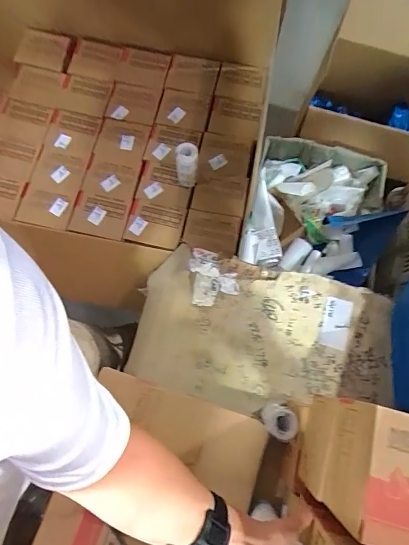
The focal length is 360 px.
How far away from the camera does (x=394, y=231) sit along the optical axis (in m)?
0.962

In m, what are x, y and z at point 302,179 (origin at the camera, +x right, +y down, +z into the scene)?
(0.308, -0.291, 1.114)

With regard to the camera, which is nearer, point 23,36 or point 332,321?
point 332,321

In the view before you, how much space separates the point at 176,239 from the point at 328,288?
34.8cm

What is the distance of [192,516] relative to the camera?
0.374m

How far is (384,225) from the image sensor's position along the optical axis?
0.973 m

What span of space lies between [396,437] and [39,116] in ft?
3.326

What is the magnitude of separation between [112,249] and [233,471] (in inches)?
20.86

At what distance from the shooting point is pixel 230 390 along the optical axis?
69.7cm

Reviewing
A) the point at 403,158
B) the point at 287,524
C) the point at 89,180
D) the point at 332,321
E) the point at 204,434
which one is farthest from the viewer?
the point at 403,158

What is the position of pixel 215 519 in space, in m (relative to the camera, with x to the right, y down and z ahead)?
(0.012, 0.268, 0.386)

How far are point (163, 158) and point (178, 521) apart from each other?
2.401 feet

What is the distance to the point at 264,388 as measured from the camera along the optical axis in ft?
2.284

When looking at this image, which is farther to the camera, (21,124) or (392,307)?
(21,124)

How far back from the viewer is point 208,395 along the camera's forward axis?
696mm

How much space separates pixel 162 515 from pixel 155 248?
546mm

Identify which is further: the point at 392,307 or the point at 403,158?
the point at 403,158

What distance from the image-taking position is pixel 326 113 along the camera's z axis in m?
1.059

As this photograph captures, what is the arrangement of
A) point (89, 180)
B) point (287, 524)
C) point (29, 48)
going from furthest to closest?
point (29, 48)
point (89, 180)
point (287, 524)

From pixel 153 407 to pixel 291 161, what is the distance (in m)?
0.856

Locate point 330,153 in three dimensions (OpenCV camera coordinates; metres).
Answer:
(0.389, -0.368, 1.097)

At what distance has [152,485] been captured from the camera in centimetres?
36.2

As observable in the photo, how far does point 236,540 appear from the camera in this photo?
15.49 inches
